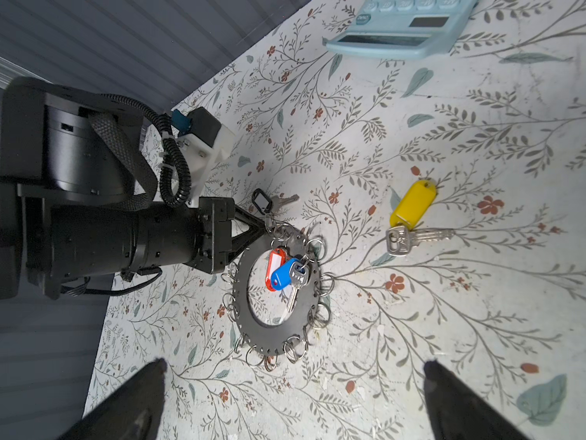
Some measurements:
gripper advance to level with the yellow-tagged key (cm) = 15.0
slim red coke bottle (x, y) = Not in view.
